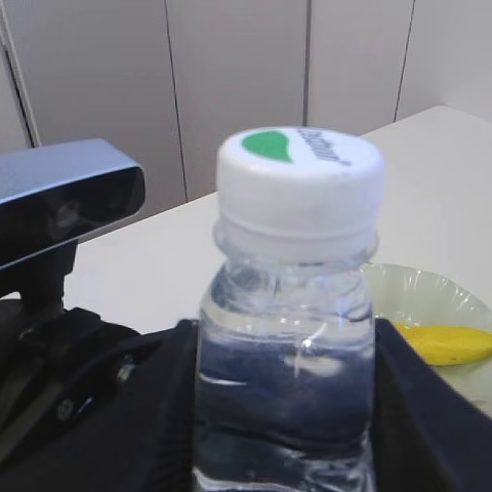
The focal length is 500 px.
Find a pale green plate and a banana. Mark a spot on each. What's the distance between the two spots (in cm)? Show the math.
Pale green plate: at (438, 297), depth ≈ 62.1 cm
Banana: at (448, 342), depth ≈ 55.1 cm
Gap in the image plane ≈ 4.0 cm
Depth gap = 62.1 - 55.1 = 7.0 cm
Straight-line distance = √(gap in the image plane² + depth gap²) = √(4.0² + 7.0²) = 8.1 cm
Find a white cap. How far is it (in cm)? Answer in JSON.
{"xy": [299, 179], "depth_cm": 10.5}
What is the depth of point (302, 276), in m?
0.116
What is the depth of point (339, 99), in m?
1.484
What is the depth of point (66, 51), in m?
1.122
